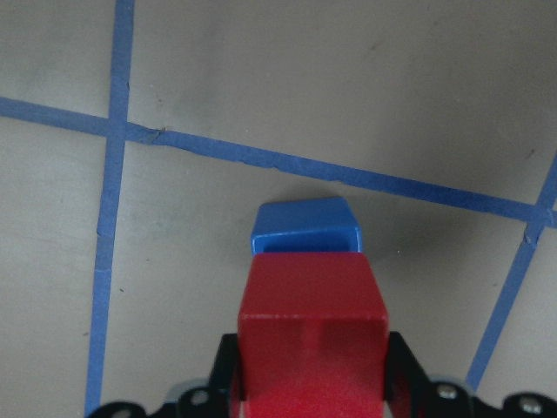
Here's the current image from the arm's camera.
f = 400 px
The distance from the camera to the point at (115, 65) is 0.207 m.
The distance from the camera to the point at (418, 259) is 0.235 m.
Along the camera's viewing axis, the point at (165, 28) is 0.202 m out.
Comparing the point at (391, 356) and the point at (213, 256), the smaller distance from the camera belongs to the point at (391, 356).
The picture puts the point at (487, 239) at a depth of 0.231 m.
The point at (85, 85) sits 0.210 m from the camera.
